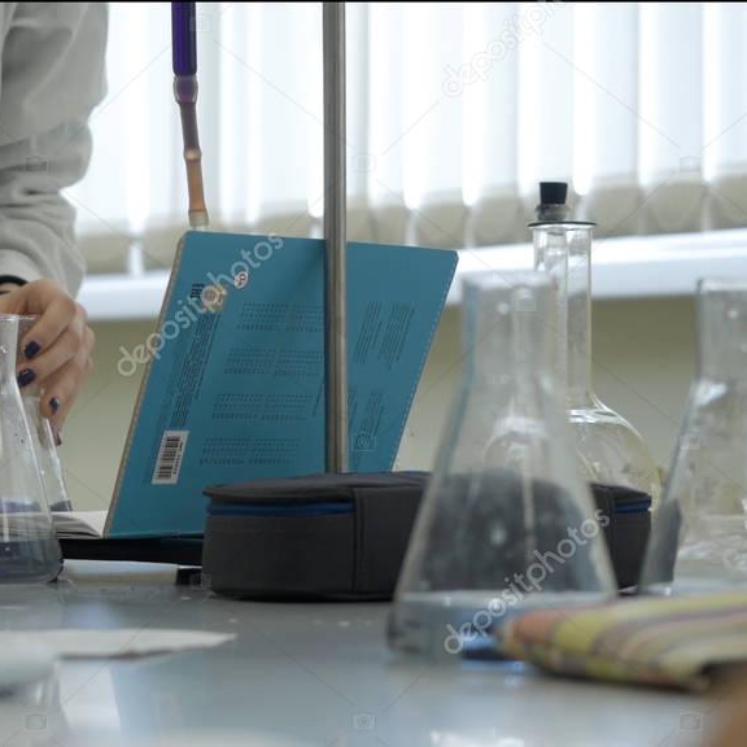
Question: Across, is the blue booklet bigger than 0.2 m? Return a boolean.
Answer: False

